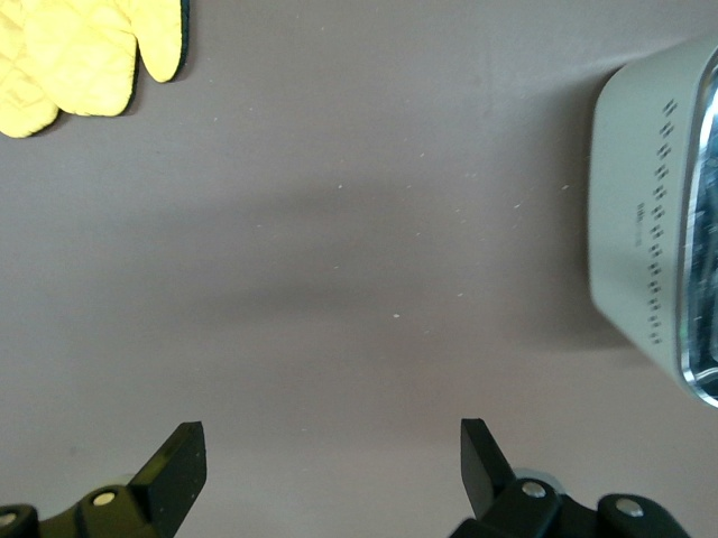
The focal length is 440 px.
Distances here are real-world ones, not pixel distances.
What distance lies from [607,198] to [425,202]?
16.3cm

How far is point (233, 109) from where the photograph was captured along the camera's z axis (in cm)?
44.1

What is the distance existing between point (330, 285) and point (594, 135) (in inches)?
11.70

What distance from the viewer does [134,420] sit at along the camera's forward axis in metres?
0.571

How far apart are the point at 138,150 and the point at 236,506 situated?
47.5 cm

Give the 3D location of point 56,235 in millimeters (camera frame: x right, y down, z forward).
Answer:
(-361, -41, 509)

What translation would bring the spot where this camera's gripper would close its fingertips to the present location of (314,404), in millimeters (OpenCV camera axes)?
(-47, 103, 365)

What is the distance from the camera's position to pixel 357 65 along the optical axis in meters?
0.415

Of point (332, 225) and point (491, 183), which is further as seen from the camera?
point (332, 225)

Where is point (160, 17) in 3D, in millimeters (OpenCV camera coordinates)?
(-190, -240, 406)

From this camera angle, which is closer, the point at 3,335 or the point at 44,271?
the point at 44,271

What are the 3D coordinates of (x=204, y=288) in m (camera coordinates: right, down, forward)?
(-0.182, 0.021, 0.503)

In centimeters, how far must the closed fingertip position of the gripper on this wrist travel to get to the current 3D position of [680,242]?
24.2

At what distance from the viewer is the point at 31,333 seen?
553mm

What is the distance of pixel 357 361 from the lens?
50.5cm

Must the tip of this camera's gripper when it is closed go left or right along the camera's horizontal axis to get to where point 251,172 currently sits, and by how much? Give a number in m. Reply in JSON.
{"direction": "left", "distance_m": 0.105}

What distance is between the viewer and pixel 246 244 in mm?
481

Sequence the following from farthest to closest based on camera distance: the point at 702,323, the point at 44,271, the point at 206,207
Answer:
the point at 44,271 > the point at 206,207 > the point at 702,323

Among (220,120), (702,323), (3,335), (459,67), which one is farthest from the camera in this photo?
(3,335)

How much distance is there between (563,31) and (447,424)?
0.425 meters

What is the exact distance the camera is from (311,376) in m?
0.518

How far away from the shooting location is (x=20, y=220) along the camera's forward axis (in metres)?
0.509

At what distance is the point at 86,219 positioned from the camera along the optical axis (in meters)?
0.497

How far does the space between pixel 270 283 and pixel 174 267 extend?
4.56 inches

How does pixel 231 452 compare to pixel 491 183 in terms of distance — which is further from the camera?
pixel 231 452

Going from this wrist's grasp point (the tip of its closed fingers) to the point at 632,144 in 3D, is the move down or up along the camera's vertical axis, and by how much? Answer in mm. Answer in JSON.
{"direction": "up", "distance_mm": 152}

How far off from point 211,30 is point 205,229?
7.89 inches
